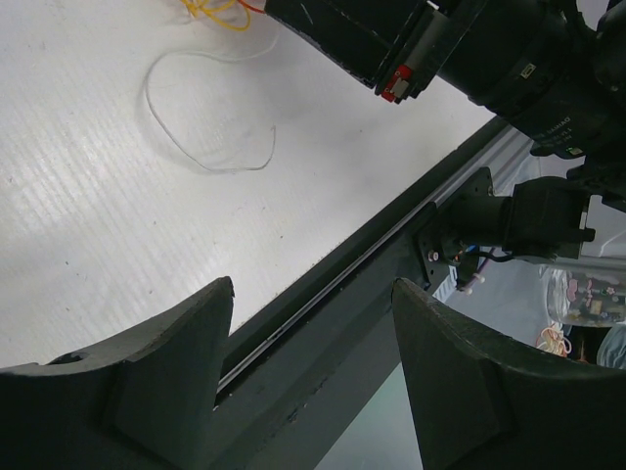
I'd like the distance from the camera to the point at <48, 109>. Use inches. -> That's 7.9 inches.
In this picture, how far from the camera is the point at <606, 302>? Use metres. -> 0.731 metres.
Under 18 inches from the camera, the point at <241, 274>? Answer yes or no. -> Yes
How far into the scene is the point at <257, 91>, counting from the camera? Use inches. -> About 11.3 inches from the camera.
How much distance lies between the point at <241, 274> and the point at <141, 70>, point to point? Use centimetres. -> Approximately 15.0 centimetres.
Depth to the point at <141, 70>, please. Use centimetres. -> Close to 22.9 centimetres.
